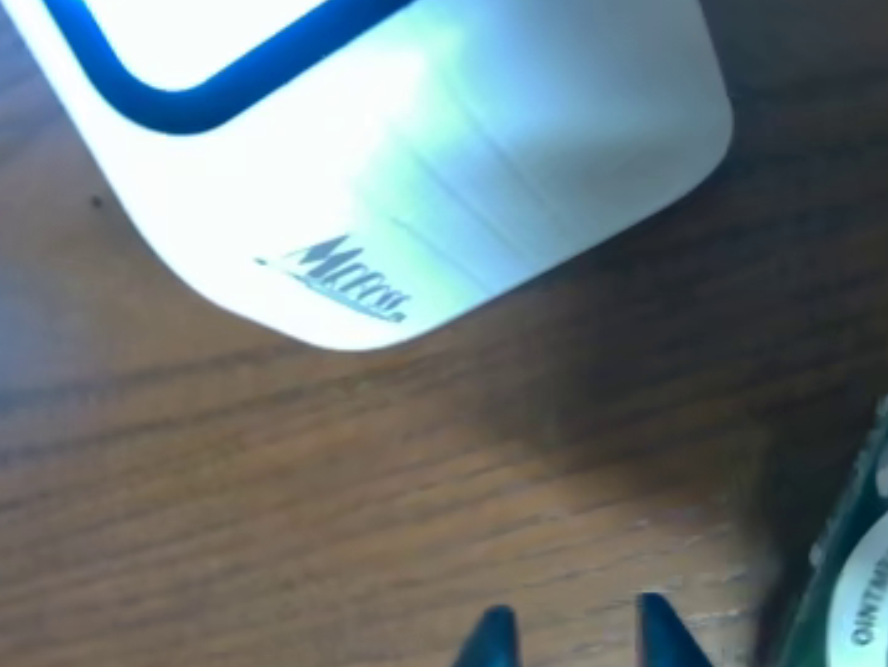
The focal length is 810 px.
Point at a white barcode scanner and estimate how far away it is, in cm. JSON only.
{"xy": [365, 110], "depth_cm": 10.8}
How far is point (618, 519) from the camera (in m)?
0.159
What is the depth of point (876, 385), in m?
0.147
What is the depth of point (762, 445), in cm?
15.2
